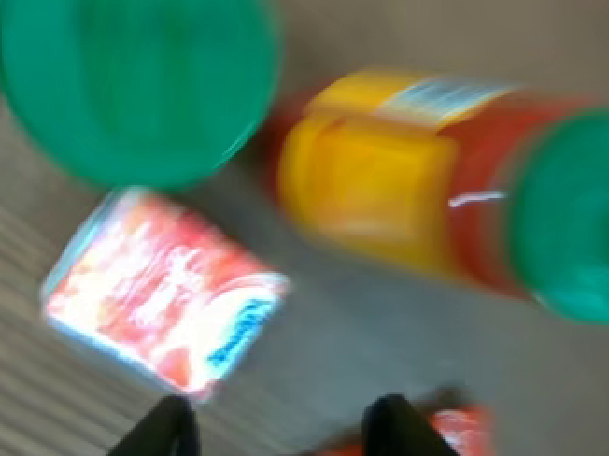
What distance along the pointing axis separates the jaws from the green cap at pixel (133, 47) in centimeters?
around 7.3 centimeters
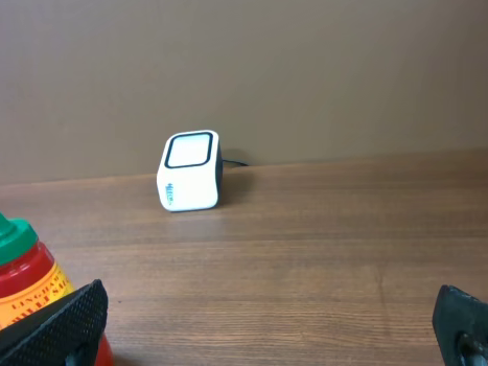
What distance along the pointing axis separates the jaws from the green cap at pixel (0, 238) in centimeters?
around 9.7 centimeters
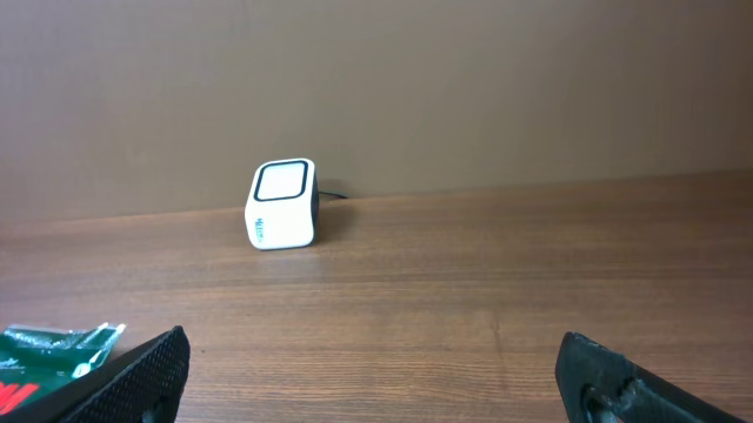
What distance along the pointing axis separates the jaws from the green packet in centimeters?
around 18.9 centimeters
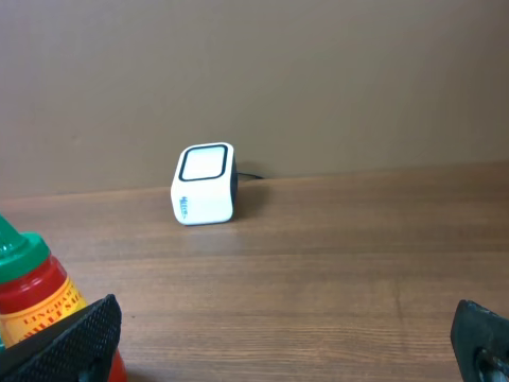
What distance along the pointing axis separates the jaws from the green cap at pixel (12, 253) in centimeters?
around 9.7 centimeters
